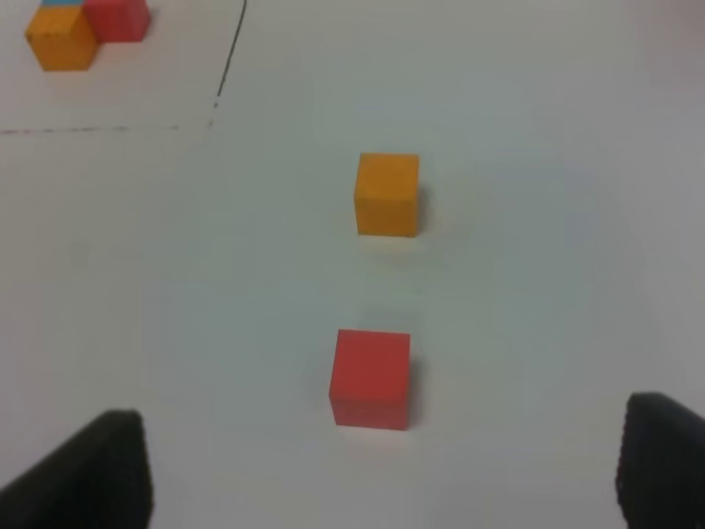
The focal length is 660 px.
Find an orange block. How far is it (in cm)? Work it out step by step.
Position in the image: (388, 176)
Endpoints: (386, 153), (386, 235)
Span in the image = 235 - 153 = 82 px
Physical span ~ 5.5 cm
Distance = focal length * physical span / span in the image = 660 * 5.5 / 82 = 44.3 cm
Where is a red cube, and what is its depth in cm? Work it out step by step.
Position in the image: (368, 393)
Endpoints: (366, 427), (374, 331)
Span in the image = sqrt((374 - 366)**2 + (427 - 331)**2) = 96 px
Physical span ~ 5.5 cm
Distance = focal length * physical span / span in the image = 660 * 5.5 / 96 = 37.8 cm
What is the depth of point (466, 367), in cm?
39.9
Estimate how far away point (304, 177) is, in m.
0.503
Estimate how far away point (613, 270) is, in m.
0.434
